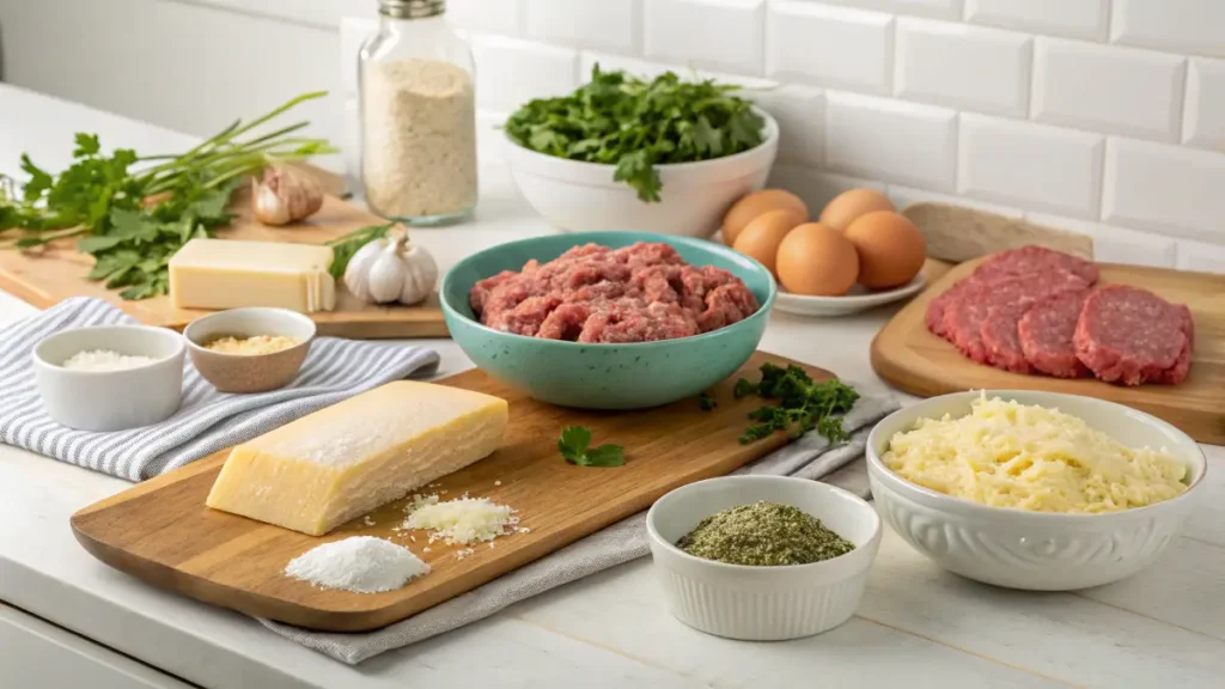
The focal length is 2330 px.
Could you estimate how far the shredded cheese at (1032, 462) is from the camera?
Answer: Estimated at 1.15 meters.
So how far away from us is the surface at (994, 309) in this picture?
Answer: Somewhere near 1.44 meters.
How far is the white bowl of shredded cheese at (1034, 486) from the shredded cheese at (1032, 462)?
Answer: Straight line: 0.02 meters.
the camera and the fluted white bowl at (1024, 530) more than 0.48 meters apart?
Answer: Yes
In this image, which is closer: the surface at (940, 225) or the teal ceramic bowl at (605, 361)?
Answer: The teal ceramic bowl at (605, 361), it seems.
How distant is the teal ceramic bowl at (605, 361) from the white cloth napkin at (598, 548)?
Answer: ~0.15 meters
